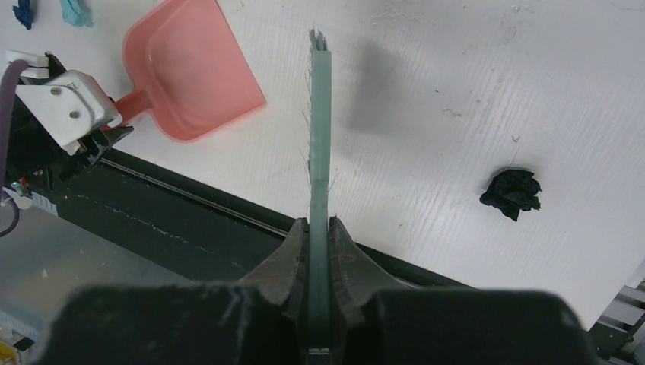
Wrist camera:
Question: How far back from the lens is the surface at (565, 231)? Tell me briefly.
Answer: Its depth is about 0.303 m.

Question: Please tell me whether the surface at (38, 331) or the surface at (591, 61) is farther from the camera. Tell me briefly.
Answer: The surface at (38, 331) is farther.

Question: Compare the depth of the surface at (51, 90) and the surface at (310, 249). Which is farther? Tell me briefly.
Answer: Farther: the surface at (51, 90)

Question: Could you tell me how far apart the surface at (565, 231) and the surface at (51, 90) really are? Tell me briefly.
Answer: roughly 0.450 m

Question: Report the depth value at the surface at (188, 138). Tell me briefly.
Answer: About 0.409 m from the camera.

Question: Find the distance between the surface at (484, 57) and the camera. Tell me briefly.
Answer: Around 0.281 m.

